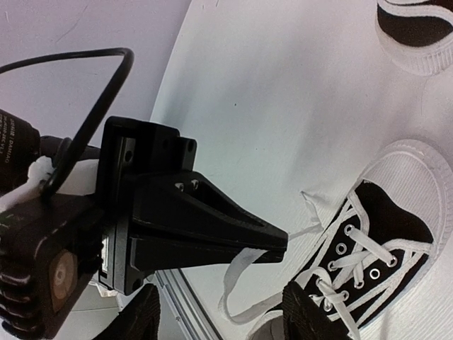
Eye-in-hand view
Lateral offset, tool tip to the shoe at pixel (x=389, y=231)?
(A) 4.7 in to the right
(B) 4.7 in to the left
A
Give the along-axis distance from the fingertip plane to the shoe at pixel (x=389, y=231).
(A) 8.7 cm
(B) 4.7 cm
B
